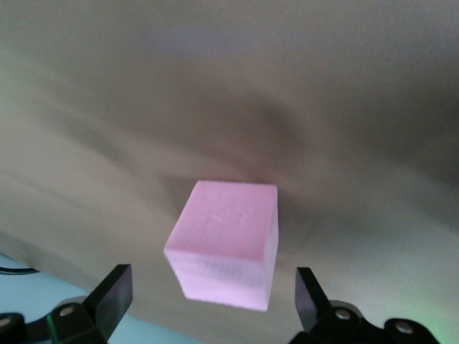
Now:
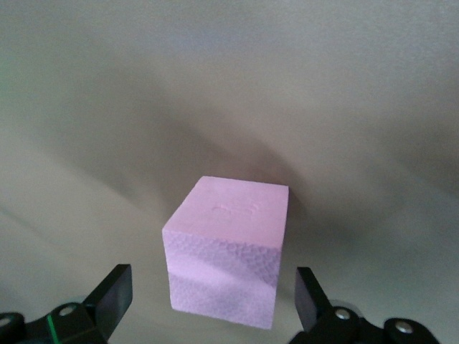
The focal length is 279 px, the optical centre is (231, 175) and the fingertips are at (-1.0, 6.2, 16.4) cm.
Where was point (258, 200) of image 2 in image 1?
[247, 206]
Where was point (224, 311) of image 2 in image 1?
[227, 299]
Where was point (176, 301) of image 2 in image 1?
[188, 292]
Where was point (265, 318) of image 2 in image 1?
[261, 304]
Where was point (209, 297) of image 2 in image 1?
[212, 289]
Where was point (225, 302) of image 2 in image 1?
[226, 293]
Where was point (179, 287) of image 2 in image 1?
[187, 283]
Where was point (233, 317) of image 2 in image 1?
[235, 303]
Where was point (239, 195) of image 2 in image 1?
[229, 202]
